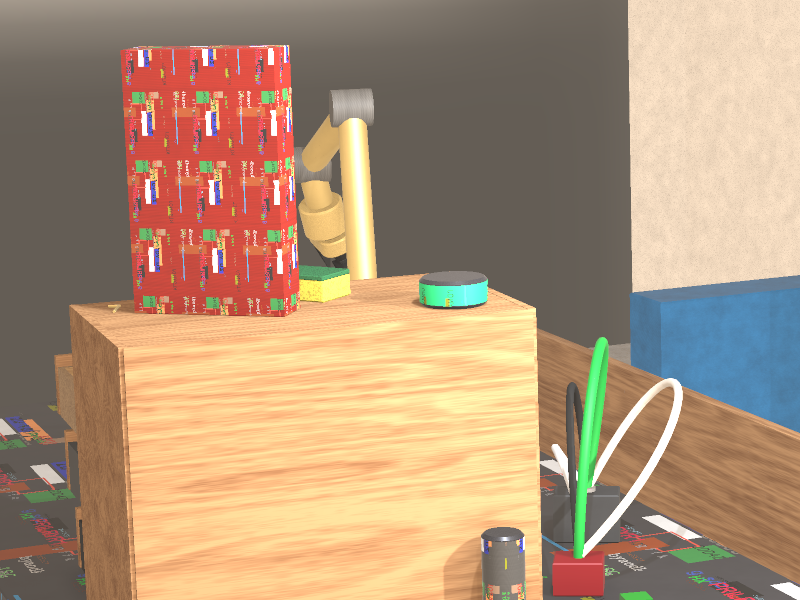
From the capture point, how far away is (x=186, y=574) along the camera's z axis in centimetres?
275.3

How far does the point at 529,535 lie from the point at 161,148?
2.162 feet

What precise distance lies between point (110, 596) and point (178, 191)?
1.663ft

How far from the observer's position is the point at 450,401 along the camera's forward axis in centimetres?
282.5

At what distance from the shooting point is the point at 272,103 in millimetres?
2798

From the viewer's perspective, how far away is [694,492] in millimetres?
3478

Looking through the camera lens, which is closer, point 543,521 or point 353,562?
point 353,562

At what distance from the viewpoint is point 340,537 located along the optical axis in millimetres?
2808

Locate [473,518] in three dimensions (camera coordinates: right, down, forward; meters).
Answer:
(0.090, 0.268, 2.860)

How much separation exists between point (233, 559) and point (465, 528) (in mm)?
294

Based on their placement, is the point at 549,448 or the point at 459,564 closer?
the point at 459,564

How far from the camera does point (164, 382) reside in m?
2.707

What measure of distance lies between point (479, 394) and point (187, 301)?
0.379 m

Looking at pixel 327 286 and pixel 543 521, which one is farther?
pixel 543 521

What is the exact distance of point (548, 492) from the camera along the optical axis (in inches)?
138.54

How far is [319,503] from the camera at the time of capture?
2.792 m

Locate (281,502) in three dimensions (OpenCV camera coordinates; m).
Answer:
(-0.141, 0.241, 2.777)
